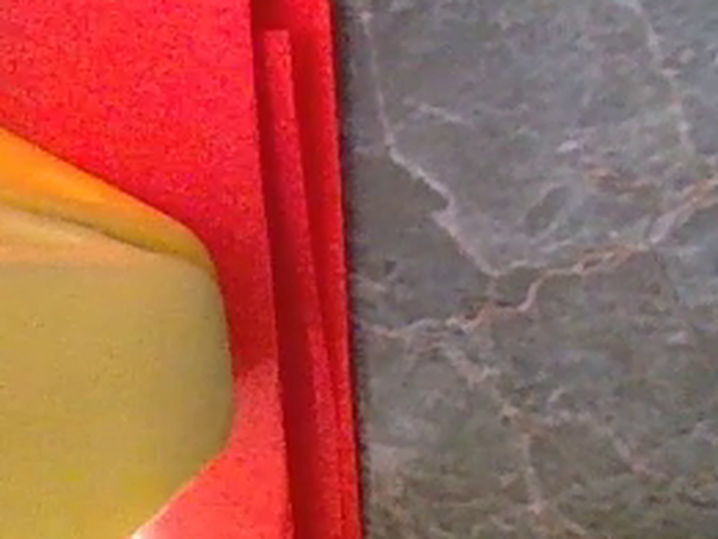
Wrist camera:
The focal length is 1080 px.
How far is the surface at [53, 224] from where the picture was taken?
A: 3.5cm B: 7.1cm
B
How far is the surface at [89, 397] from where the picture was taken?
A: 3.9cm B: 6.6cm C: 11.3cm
B
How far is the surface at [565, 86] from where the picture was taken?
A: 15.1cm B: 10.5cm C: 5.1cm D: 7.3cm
D
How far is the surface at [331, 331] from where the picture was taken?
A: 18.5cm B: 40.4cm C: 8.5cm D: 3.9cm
C
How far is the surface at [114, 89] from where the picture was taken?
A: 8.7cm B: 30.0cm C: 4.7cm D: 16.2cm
A
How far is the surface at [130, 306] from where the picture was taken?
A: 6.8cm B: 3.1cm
A
